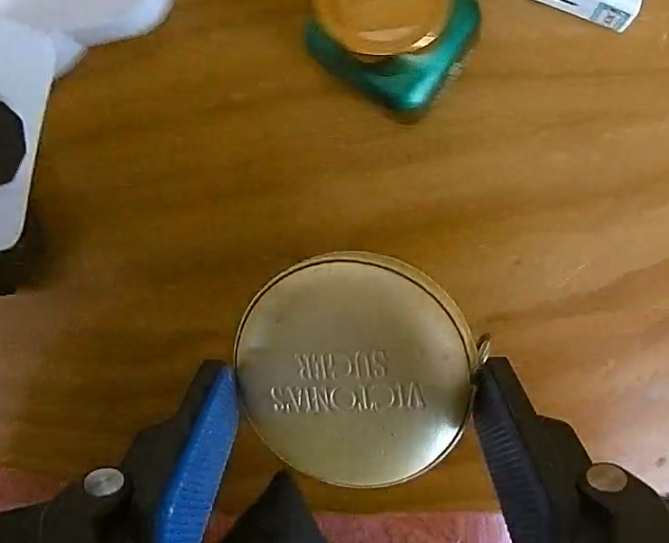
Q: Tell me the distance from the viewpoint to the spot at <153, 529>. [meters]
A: roughly 0.073 meters
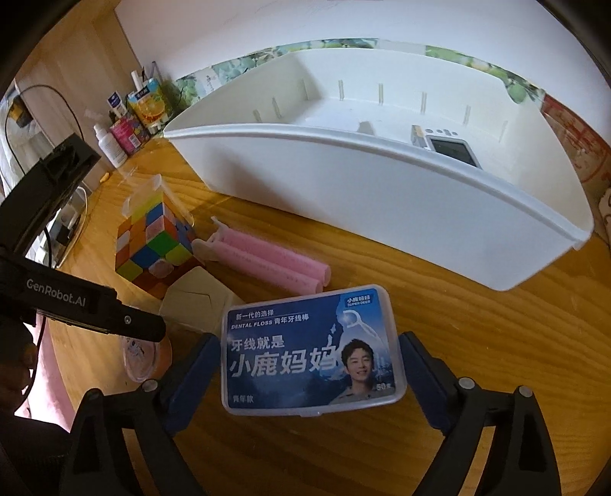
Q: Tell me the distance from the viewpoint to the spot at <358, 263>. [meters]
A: roughly 0.156 meters
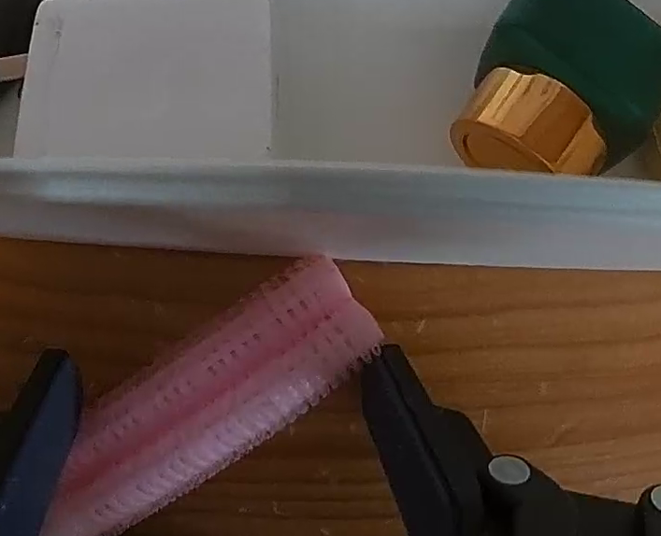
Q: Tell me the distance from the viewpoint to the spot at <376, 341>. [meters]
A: roughly 0.119 meters
